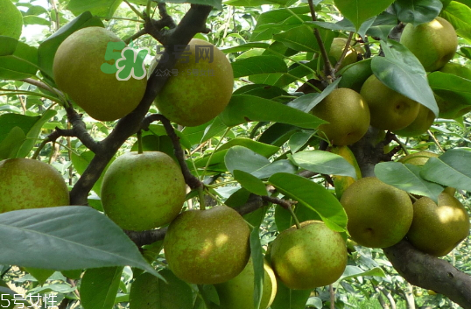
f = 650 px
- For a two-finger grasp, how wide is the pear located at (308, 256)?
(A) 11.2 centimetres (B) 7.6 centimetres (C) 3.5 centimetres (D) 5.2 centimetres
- B
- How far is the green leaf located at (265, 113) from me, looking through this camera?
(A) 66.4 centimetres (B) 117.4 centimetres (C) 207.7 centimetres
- A
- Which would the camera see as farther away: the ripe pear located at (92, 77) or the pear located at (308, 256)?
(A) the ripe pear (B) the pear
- B
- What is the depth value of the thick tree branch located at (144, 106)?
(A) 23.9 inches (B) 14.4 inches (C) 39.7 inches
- A
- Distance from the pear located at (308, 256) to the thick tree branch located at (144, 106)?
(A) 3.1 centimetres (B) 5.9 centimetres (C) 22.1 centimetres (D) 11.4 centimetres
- C
